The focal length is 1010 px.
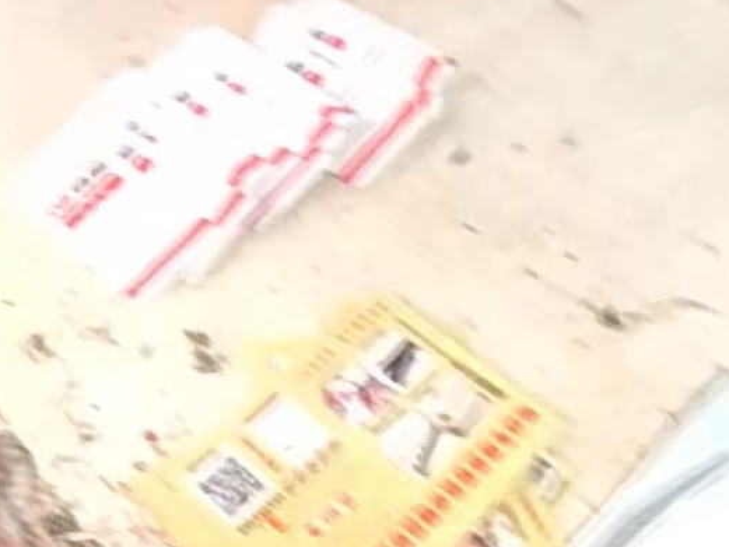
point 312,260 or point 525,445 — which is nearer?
point 525,445

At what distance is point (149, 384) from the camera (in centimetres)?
43.9

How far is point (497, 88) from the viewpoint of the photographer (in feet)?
1.876

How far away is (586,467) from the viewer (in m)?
0.443

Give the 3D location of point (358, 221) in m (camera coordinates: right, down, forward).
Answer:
(-0.004, -0.025, 0.507)

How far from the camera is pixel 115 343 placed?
452 mm

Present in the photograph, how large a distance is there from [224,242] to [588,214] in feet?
0.584

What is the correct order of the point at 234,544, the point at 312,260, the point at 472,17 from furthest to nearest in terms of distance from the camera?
the point at 472,17 → the point at 312,260 → the point at 234,544

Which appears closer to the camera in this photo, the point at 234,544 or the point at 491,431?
the point at 234,544

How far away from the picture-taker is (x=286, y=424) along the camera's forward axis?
433mm

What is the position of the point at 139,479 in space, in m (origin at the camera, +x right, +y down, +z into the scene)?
(-0.094, 0.086, 0.411)

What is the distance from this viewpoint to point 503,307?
0.485 metres

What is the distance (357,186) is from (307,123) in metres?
0.041

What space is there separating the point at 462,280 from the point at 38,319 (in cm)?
20.0

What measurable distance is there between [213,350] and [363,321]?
7.0cm

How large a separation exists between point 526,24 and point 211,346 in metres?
0.278

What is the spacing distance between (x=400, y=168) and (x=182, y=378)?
0.162 meters

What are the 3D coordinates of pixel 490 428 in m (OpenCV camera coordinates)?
(0.053, 0.067, 0.445)

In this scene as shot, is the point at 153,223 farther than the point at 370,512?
Yes

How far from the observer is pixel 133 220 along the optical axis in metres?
0.489

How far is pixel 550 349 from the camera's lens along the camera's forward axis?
478 millimetres

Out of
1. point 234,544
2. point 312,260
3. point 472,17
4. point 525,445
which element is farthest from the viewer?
point 472,17

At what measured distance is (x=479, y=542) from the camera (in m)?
0.416
